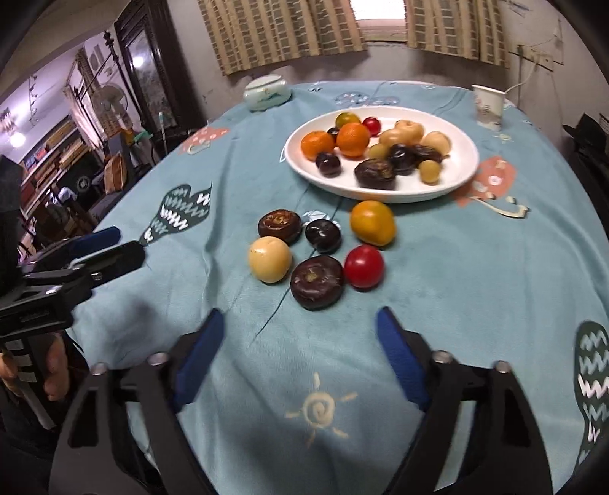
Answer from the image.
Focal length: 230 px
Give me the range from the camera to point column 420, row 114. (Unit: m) Relative to the camera, point column 420, row 114 sits at a depth of 0.297 m.
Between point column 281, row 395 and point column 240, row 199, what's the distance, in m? Taking depth into account, point column 281, row 395 and point column 240, row 199 are 0.235 m apart.
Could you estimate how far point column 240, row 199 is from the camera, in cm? The range from the camera to point column 240, row 199 is 29.2 cm.
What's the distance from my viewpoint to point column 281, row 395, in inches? In camera coordinates, point column 281, row 395 has a depth of 5.3 in.
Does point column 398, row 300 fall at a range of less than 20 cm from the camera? yes
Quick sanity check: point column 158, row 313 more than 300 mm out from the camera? no
